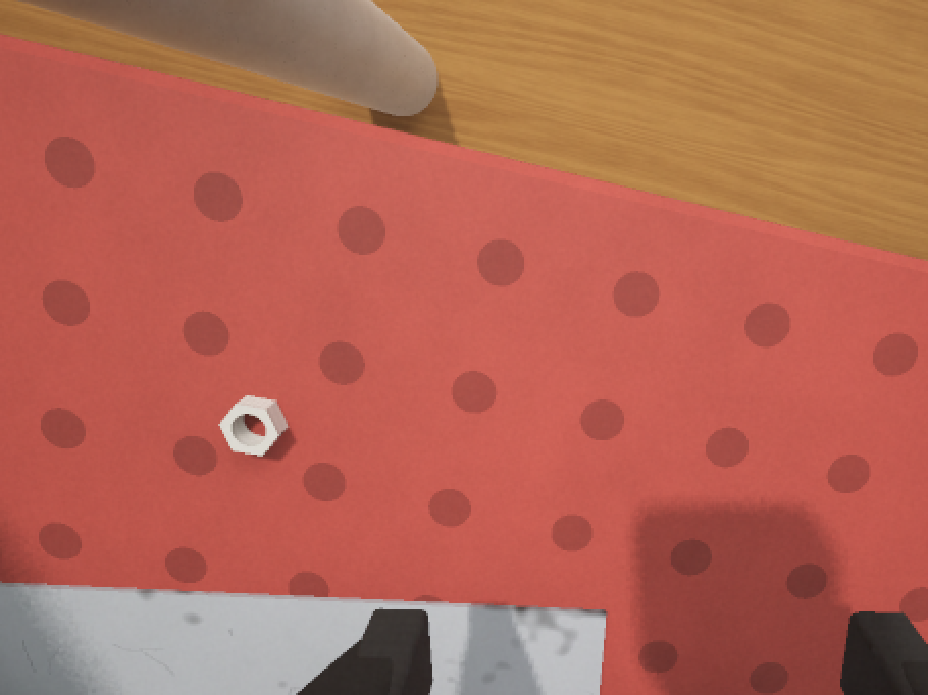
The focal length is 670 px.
Prompt: in gripper frame, up/down to the nut?
Response: Up: 0.8 inches

Prompt: How far away along the pointing direction is the nut from the gripper fingertips?
Response: 1.4 inches

Prompt: am I lined up on the spot at <510, 632> to within 2 inches
Response: Yes

